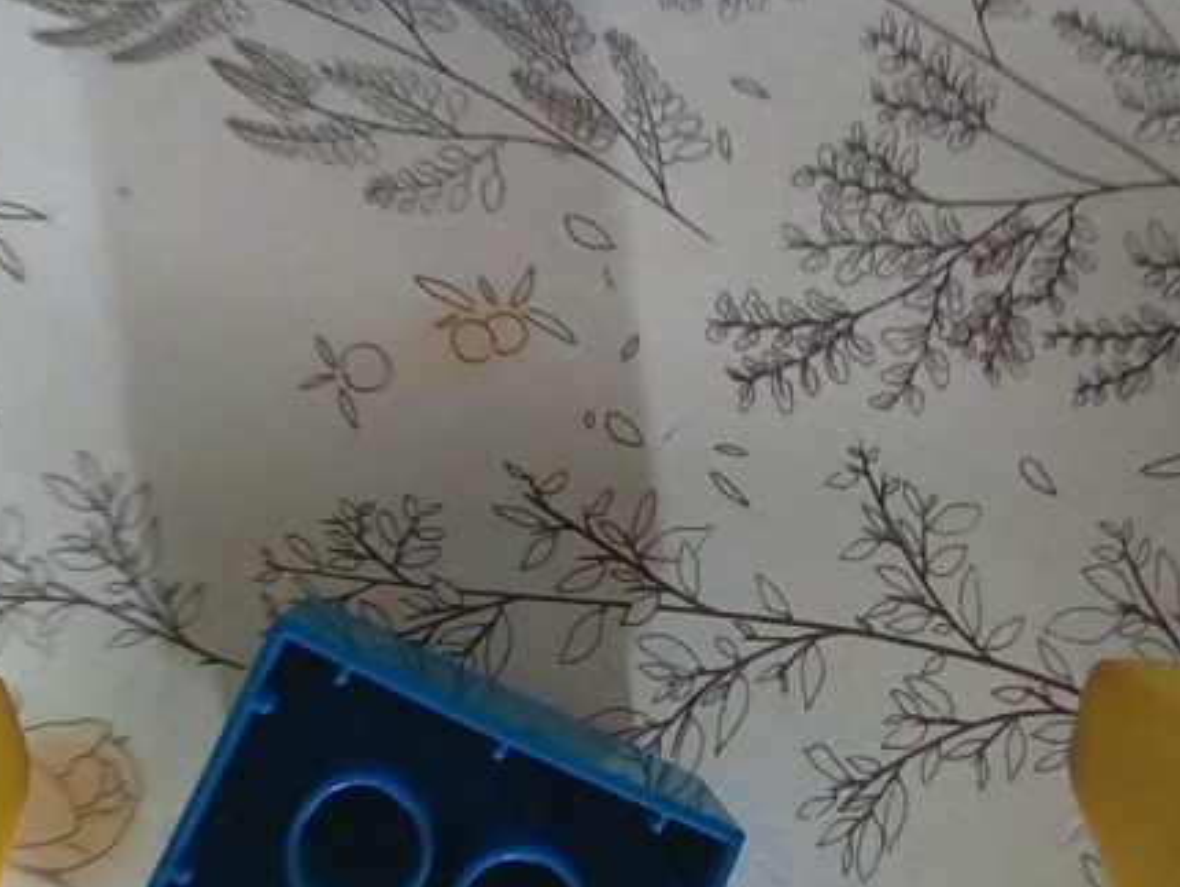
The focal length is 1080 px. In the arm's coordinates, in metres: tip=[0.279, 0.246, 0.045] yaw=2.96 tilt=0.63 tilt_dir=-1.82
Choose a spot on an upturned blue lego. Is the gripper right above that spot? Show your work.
Upturned blue lego: at (434, 827)
Spot straight below the gripper: (545, 709)
Offset right in the image ~ -0.011 m
Offset up in the image ~ -0.012 m
Image right, in the arm's axes = (cos(yaw), sin(yaw)) = (cos(2.96), sin(2.96)) = (-0.984, 0.181)
Image up, in the arm's axes = (-sin(yaw), cos(yaw)) = (-0.181, -0.984)
Move = offset right * image right + offset up * image up = -0.011 * (-0.984, 0.181) + (-0.012) * (-0.181, -0.984) = (0.013, 0.010) m
New position = tip + move = (0.279, 0.246) + (0.013, 0.010) = (0.292, 0.256) m
Distance to move = sqrt(0.013**2 + 0.010**2) = 0.016 m
Lined up (within 0.02 m)? 0.016 < 0.02, so yes
